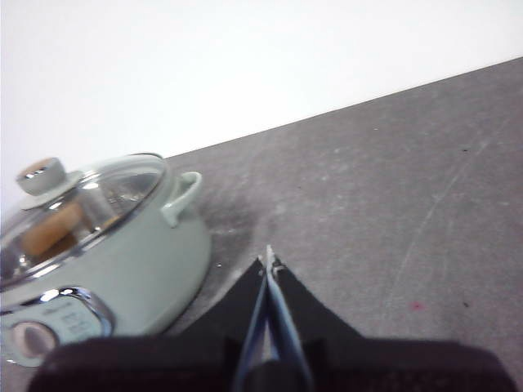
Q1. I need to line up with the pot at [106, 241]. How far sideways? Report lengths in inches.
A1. Roughly 5.5 in to the left for the pot at [106, 241].

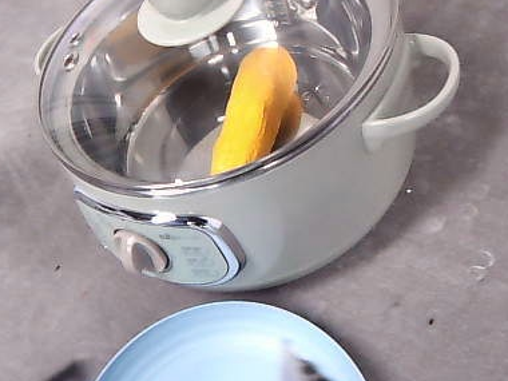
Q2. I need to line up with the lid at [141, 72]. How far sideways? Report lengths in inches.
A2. Roughly 1.5 in to the left for the lid at [141, 72].

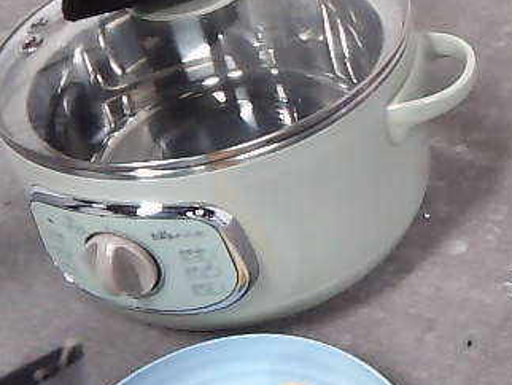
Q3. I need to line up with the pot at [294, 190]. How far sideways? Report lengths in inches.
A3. Roughly 0.9 in to the left for the pot at [294, 190].

